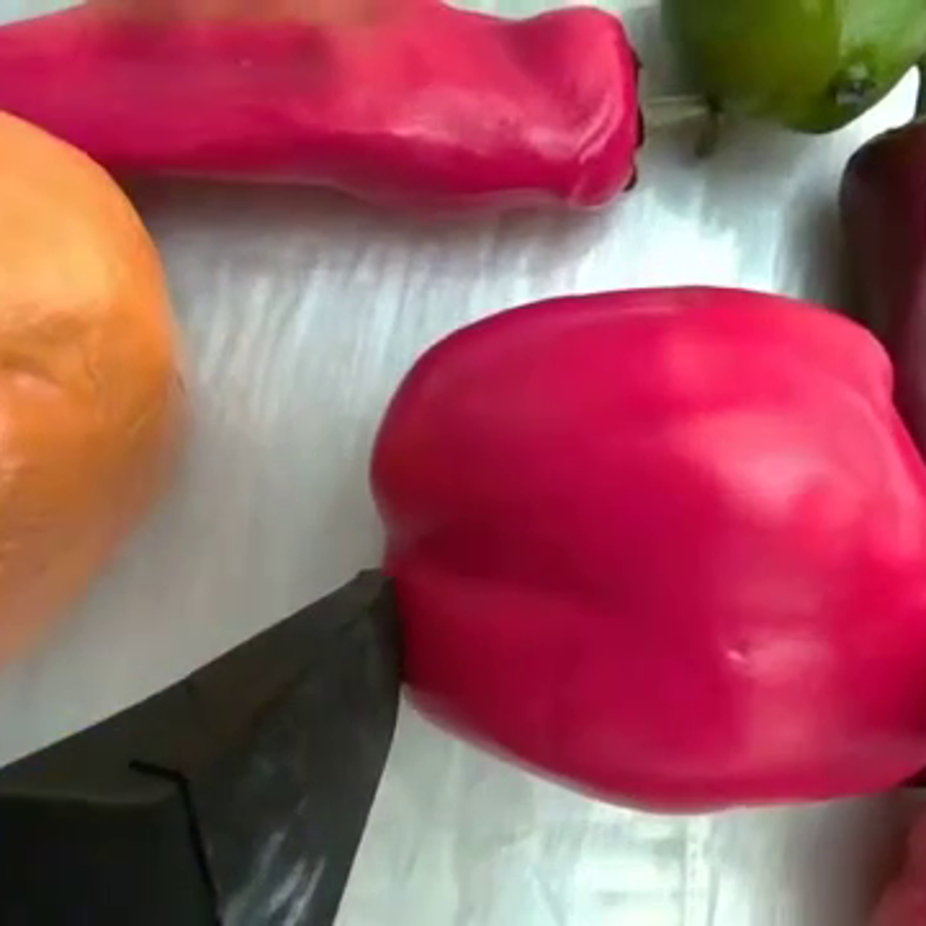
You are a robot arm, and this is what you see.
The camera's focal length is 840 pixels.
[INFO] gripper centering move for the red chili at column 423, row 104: 36mm to the left, 63mm up
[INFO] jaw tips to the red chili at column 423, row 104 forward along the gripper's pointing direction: 42mm
